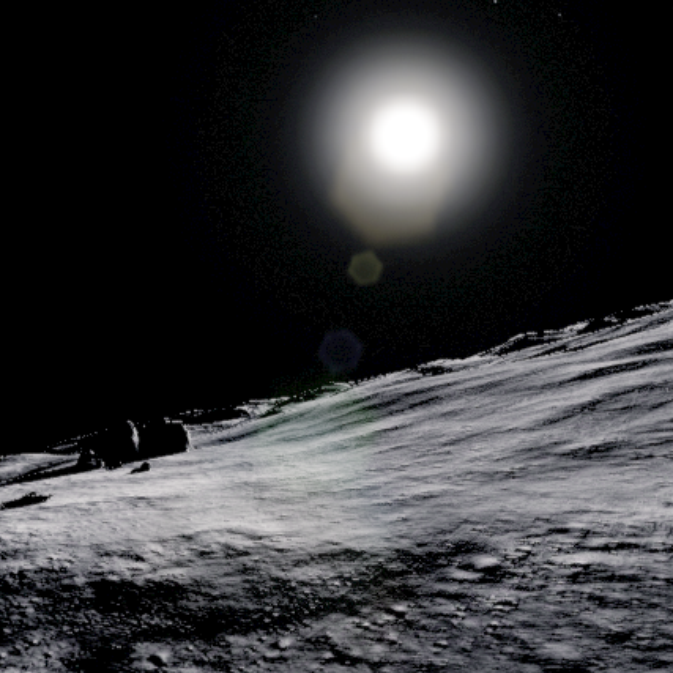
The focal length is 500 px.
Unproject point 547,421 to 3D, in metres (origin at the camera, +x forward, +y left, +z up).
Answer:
(44.87, -18.96, -7.68)

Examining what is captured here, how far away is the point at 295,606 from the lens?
20.7 metres

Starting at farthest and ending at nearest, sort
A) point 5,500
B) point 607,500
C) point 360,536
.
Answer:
point 5,500
point 360,536
point 607,500

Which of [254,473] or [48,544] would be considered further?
[254,473]

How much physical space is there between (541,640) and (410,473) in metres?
23.3

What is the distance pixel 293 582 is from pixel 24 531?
68.7 ft

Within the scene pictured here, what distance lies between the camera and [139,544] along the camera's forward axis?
98.3ft

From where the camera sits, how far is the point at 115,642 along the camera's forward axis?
2024 cm

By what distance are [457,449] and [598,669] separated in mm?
29922

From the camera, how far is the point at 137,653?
760 inches

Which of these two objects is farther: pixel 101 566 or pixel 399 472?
pixel 399 472

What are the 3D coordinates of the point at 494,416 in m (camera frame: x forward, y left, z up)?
(55.63, -17.52, -8.96)

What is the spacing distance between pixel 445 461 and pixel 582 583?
22.7 m

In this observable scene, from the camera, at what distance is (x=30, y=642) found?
2084 cm

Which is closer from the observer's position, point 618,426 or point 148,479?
point 618,426

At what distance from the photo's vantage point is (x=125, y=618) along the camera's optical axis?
21861 mm

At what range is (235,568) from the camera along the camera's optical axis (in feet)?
83.0

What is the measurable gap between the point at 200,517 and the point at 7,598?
11.7m

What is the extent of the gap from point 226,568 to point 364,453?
29732 mm

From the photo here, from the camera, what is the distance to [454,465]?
37.2m

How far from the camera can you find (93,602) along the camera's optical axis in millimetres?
23584

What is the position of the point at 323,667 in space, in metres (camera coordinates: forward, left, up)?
(16.34, 0.34, -10.27)

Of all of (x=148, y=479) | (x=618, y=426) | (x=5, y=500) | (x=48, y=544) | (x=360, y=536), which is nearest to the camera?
(x=360, y=536)
